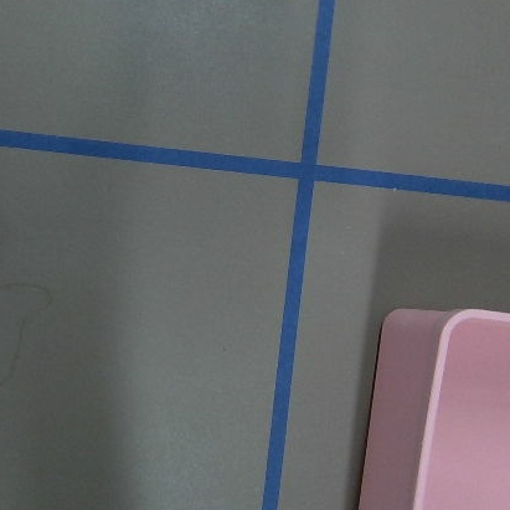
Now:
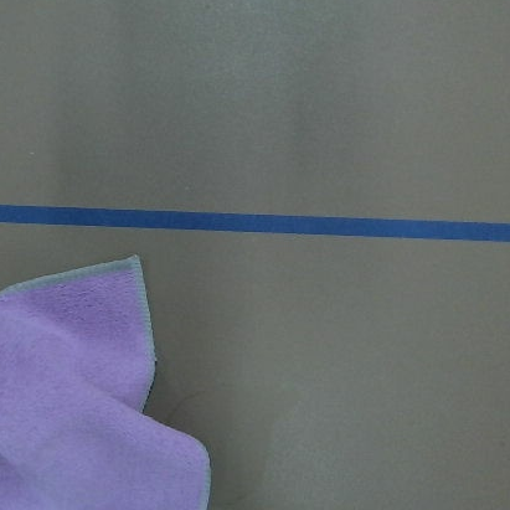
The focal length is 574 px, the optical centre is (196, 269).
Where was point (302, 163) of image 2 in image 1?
[61, 88]
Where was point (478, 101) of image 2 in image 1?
[219, 46]
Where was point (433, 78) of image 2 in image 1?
[182, 22]
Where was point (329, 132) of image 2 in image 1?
[87, 62]
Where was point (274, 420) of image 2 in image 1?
[25, 319]
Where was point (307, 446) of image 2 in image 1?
[53, 344]
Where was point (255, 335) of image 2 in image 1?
[11, 241]
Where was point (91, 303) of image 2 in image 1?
out of view
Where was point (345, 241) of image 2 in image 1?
[97, 161]
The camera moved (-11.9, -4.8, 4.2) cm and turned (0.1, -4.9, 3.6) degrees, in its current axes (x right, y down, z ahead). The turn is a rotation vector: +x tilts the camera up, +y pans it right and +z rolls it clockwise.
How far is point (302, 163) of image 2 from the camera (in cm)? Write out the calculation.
Same point in image 1: (61, 88)
Lens distortion: small
Corrected for the turn = (61, 88) rotated by (-0.1, 4.9, -3.6) degrees = (101, 99)
Shift in x = 101 - 302 = -201 px
Pixels from centre = 101 - 196 = -95 px
Depth = (focal length * move right - pixels from centre * move ahead) / shift = (574 * (-11.9) - (-95) * 4.2) / (-201) = (-6830.6 - (-399)) / (-201) = -6431.6 / (-201) = 32.0 cm
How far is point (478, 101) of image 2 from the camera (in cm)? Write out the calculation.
Same point in image 1: (219, 46)
Lens distortion: small
Corrected for the turn = (219, 46) rotated by (-0.1, 4.9, -3.6) degrees = (254, 43)
Shift in x = 254 - 478 = -224 px
Pixels from centre = 254 - 196 = 58 px
Depth = (focal length * move right - pixels from centre * move ahead) / shift = (574 * (-11.9) - 58 * 4.2) / (-224) = (-6830.6 - 243.6) / (-224) = -7074.2 / (-224) = 31.6 cm
